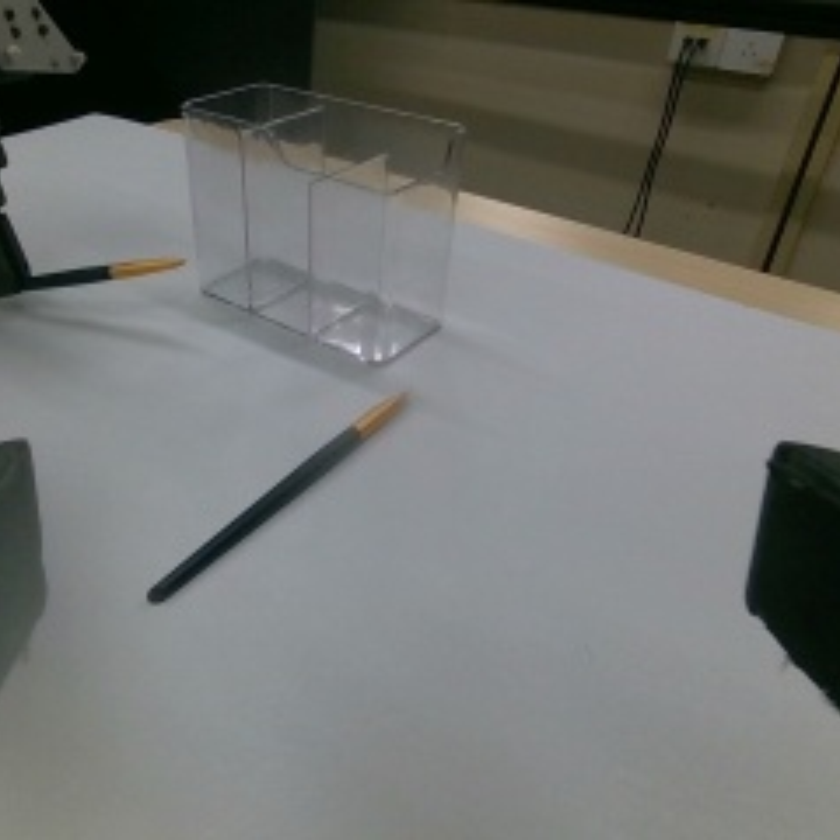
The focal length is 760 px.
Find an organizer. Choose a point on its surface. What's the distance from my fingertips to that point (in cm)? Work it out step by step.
Where the fingertips would meet: pixel (383, 475), depth ≈ 11.2 cm
Organizer: pixel (281, 218), depth ≈ 35.0 cm
Ahead = object depth - fingertip depth = 35.0 - 11.2 = 23.8 cm
Right of the fingertips ≈ -2.8 cm
Down from the fingertips ≈ -10.1 cm
Straight-line distance = sqrt(ahead^2 + right^2 + down^2) = sqrt(23.8^2 + (-2.8)^2 + (-10.1)^2) = 26.0 cm
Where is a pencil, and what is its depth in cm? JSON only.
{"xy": [344, 446], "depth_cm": 30.4}
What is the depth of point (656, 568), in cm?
25.5
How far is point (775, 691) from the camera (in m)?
0.217
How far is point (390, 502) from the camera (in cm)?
28.2
